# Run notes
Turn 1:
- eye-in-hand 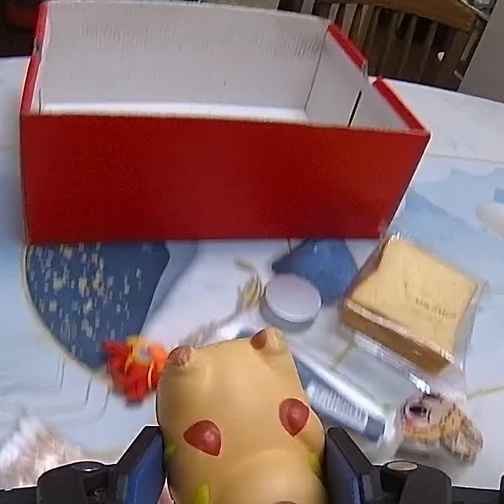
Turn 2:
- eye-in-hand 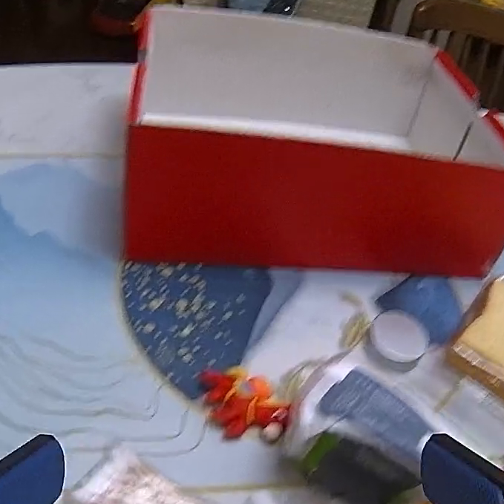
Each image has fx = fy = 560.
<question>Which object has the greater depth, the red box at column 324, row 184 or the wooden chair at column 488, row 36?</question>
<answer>The wooden chair.</answer>
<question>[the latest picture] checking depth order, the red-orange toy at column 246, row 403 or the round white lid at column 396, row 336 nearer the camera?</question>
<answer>The red-orange toy.</answer>
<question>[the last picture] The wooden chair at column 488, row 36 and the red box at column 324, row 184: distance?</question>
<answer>1037mm.</answer>
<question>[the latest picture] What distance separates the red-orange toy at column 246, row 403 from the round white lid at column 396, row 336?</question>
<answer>113mm.</answer>
